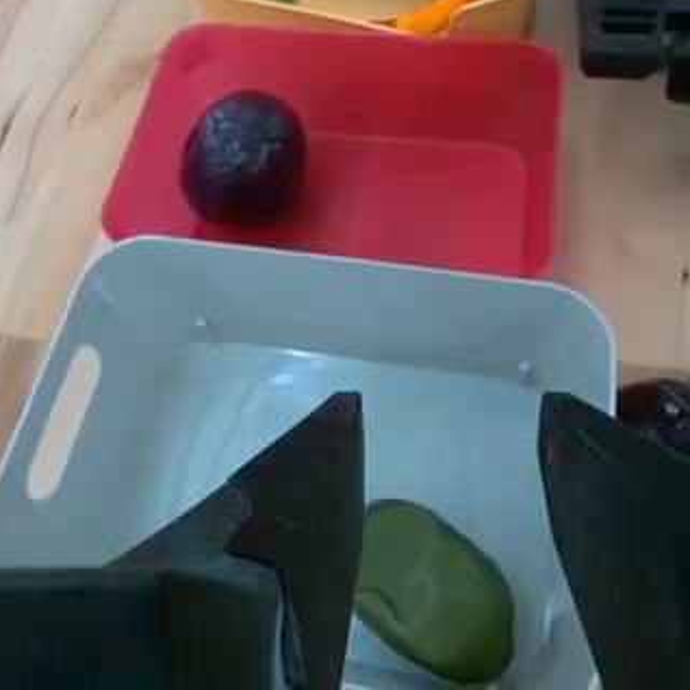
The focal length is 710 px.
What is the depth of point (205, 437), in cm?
31.0
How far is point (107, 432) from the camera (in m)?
0.280
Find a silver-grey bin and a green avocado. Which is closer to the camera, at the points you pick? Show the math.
Silver-grey bin: at (118, 376), depth ≈ 28.4 cm
Green avocado: at (435, 589), depth ≈ 23.3 cm
Compare the depths: 23.3 < 28.4
Answer: green avocado
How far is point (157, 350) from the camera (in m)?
0.305
